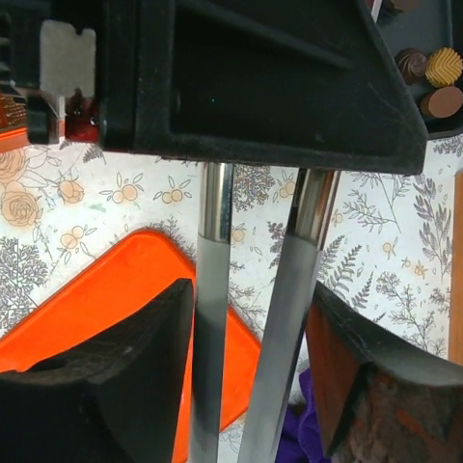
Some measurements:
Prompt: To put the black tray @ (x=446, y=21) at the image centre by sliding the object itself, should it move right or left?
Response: left

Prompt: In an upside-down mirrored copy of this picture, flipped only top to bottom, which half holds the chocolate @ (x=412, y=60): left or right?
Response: right

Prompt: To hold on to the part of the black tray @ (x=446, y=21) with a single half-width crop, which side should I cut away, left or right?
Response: left

